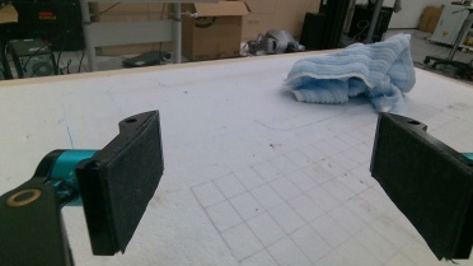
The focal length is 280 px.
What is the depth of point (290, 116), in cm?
34.6
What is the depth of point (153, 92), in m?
0.369
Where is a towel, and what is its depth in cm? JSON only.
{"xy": [370, 69], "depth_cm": 38.9}
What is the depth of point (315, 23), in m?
2.985
